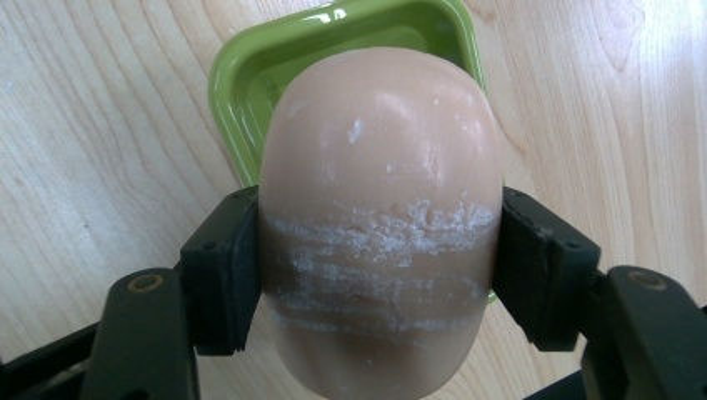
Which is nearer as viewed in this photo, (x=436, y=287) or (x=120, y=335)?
(x=120, y=335)

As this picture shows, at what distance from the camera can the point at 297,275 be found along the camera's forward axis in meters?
0.081

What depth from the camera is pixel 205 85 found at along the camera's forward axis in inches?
5.70

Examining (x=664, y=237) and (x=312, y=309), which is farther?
(x=664, y=237)

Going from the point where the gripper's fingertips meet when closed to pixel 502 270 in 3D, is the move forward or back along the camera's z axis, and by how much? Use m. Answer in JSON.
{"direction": "back", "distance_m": 0.024}

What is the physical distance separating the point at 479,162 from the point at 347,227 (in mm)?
31

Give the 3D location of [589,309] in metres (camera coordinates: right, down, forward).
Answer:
(0.047, 0.022, 0.071)

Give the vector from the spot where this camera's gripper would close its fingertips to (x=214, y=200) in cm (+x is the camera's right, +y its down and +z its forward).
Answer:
(-6.9, -0.6, 4.4)

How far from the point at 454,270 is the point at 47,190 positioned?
0.158 metres

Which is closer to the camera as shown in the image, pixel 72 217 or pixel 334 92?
pixel 334 92

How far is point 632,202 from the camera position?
204 millimetres

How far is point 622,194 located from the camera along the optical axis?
0.202 meters

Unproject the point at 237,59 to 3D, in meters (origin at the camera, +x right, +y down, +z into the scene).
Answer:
(-0.036, -0.044, 0.112)

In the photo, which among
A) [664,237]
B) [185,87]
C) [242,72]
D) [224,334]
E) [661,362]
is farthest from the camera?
[664,237]

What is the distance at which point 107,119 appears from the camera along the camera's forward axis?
141 millimetres

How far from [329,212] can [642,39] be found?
0.203 metres

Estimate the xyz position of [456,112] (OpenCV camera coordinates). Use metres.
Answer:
(0.021, -0.018, 0.074)

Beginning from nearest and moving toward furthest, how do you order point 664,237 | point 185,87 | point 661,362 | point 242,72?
1. point 661,362
2. point 242,72
3. point 185,87
4. point 664,237

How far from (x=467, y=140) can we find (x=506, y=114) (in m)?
0.118

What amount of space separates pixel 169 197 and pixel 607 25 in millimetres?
220

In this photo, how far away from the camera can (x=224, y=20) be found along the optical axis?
0.141 m

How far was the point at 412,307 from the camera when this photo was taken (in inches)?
3.11

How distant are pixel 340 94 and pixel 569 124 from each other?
16.1 cm

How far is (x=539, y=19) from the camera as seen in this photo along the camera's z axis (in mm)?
168

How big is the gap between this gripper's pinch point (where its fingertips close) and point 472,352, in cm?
13.8

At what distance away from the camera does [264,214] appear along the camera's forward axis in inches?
3.27

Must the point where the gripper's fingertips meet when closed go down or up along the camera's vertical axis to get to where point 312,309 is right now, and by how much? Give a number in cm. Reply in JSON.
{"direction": "down", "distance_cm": 1.8}
